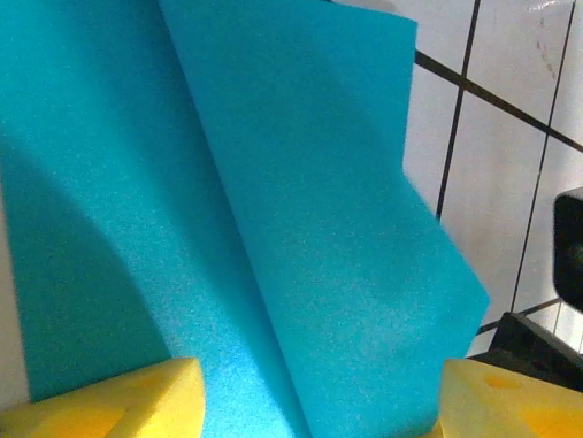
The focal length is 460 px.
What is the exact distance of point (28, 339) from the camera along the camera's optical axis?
0.074m

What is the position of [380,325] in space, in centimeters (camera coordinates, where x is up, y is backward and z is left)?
(-2.8, -11.8, -2.3)

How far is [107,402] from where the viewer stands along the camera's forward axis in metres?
0.073

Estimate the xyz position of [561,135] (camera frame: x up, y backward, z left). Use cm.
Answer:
(4.6, -24.0, -14.8)

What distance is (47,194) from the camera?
0.072 meters

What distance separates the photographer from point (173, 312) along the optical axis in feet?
0.298

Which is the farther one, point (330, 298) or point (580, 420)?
point (330, 298)

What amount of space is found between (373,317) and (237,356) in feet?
0.118

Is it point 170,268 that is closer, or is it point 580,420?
point 580,420

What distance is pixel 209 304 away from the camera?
0.096 metres

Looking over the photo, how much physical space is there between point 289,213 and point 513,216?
0.508 feet

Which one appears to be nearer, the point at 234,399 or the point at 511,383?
the point at 511,383

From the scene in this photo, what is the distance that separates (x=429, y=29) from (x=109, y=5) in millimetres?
97

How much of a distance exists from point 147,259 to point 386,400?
0.080m

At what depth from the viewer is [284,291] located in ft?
0.345

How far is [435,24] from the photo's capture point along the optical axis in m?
0.137

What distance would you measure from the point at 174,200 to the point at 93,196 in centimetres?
1.5

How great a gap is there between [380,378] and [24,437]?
86mm

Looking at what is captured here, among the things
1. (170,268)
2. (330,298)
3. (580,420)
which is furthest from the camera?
(330,298)

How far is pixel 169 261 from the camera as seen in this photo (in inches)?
3.48

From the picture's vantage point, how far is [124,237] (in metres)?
0.082

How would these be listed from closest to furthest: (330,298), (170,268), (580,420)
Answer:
(580,420), (170,268), (330,298)

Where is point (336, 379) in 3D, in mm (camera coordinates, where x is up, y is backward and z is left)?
(-42, -119, -12)
